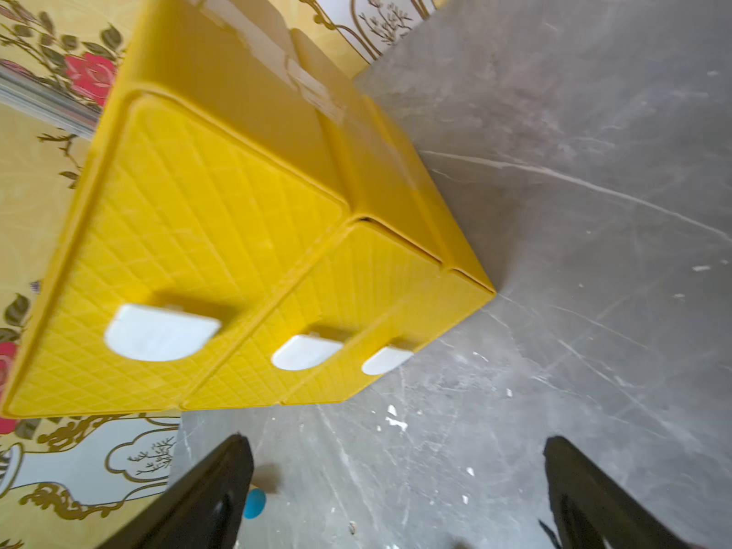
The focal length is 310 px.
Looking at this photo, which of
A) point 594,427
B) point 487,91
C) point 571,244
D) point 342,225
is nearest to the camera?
point 342,225

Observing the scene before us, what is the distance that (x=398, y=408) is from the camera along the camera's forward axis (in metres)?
0.27

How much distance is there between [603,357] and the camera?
0.17 m

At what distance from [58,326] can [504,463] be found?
245mm

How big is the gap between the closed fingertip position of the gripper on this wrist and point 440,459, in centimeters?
16.5

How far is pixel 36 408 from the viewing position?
0.17 meters

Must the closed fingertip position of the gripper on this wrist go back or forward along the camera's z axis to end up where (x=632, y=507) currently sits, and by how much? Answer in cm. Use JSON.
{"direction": "back", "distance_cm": 3.2}

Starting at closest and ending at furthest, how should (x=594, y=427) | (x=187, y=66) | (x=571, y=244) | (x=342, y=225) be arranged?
(x=187, y=66) < (x=342, y=225) < (x=594, y=427) < (x=571, y=244)

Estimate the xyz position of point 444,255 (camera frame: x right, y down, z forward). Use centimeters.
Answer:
(4.7, -1.0, 18.1)

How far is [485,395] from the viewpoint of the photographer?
0.22 meters

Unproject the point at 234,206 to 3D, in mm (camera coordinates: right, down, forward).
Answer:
(-45, -22, 112)

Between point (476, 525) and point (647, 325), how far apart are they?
0.16 metres

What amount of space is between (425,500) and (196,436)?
44.2 cm

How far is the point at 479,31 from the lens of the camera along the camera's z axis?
1.018 ft

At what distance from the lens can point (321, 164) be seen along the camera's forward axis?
0.13m

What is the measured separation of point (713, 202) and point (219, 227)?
25.0cm

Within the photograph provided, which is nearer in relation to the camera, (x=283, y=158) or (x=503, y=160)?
(x=283, y=158)

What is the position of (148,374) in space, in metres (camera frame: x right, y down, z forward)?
(-0.114, 0.050, 0.173)

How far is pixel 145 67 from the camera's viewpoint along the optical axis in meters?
0.09

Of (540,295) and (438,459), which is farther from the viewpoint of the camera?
(438,459)

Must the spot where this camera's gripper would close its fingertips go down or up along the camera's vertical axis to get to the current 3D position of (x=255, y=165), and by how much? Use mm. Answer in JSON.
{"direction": "up", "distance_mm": 84}

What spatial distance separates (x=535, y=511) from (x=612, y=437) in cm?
6.3

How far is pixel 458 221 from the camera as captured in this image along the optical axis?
270 millimetres

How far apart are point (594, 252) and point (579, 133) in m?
0.09

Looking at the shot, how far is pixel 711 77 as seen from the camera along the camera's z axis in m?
0.17

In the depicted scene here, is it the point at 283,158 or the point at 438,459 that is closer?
the point at 283,158

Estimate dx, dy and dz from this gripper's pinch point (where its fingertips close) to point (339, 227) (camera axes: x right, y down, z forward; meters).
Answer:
(-0.019, -0.069, 0.036)
